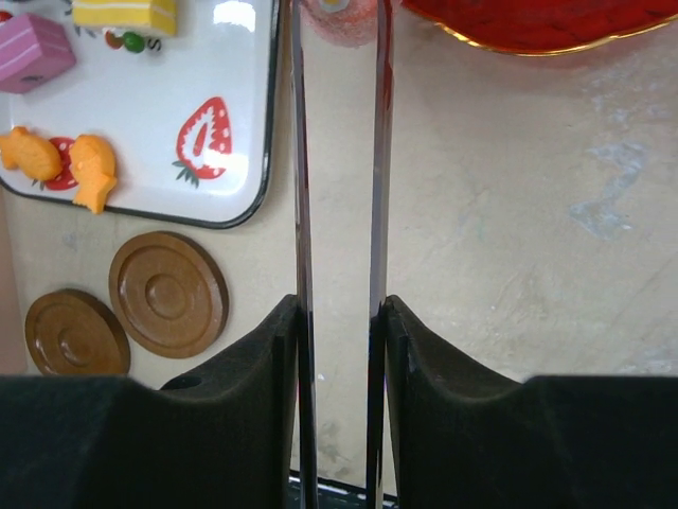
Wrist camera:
(1) To reach the yellow cake, what x, y, z offset in inches should be added to the fingertip position? Axes are the camera's: x right, y down, z forward.
Solution: (-5.0, -6.9, 4.7)
